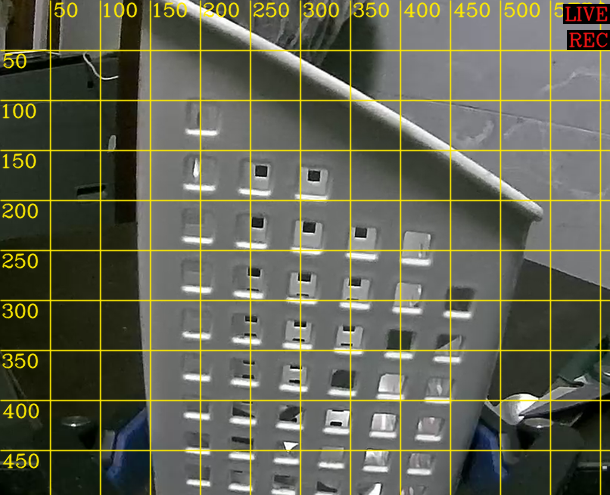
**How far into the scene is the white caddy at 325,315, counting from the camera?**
About 4.1 in.

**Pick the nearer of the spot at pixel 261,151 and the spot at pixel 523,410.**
I'd say the spot at pixel 261,151.

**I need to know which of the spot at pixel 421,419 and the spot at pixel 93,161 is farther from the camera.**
The spot at pixel 93,161 is farther.

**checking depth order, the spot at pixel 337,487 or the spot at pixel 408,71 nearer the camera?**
I'd say the spot at pixel 337,487.

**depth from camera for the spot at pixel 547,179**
It's roughly 20.9 in from the lens.

